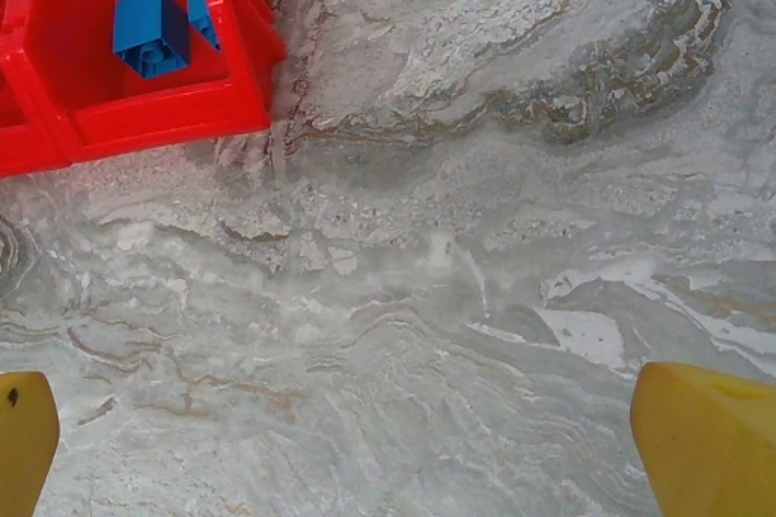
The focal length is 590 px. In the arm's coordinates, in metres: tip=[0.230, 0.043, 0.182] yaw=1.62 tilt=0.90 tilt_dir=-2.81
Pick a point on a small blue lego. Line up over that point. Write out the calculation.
Small blue lego: pixel (149, 38)
Where the gripper would land: (478, 413)
Error right in the picture: about -0.156 m
Error up in the picture: about 0.197 m
Picture right, in the arm's axes = (cos(yaw), sin(yaw)) = (cos(1.62), sin(1.62)) = (-0.049, 0.999)
Picture up, in the arm's axes = (-sin(yaw), cos(yaw)) = (-0.999, -0.049)
Move = error right * picture right + error up * picture up = -0.156 * (-0.049, 0.999) + 0.197 * (-0.999, -0.049) = (-0.189, -0.165) m
Target = tip + move = (0.230, 0.043) + (-0.189, -0.165) = (0.041, -0.122) m
Distance to move = sqrt((-0.189)^2 + (-0.165)^2) = 0.251 m
Lined up to begin with (within 0.02 m)? 0.251 >= 0.02, so no
